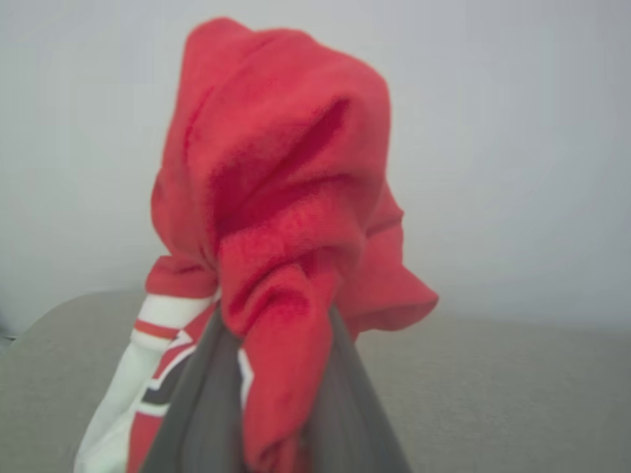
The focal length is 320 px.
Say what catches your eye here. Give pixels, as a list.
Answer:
- bunched-up garment (275, 198)

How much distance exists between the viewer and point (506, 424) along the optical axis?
0.310 meters

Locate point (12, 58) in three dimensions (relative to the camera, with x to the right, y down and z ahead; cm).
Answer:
(-46.3, -27.3, 42.4)

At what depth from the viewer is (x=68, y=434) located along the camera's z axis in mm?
240

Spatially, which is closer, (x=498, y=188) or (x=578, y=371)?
(x=578, y=371)

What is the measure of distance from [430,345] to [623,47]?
0.484 meters

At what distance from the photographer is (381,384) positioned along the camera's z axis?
1.092ft

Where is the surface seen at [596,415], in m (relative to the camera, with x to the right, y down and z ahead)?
(0.279, 0.178, 0.333)

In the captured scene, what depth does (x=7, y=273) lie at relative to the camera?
1.945 feet

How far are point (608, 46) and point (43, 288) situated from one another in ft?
3.422

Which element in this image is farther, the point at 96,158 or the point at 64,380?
the point at 96,158

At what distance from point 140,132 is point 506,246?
63.3 cm

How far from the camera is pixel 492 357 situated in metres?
0.393

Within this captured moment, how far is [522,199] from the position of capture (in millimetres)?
538

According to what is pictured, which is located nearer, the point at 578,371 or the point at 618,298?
the point at 578,371

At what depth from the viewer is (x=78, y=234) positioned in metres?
0.554

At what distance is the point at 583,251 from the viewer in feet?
1.907

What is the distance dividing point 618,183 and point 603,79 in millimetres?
170
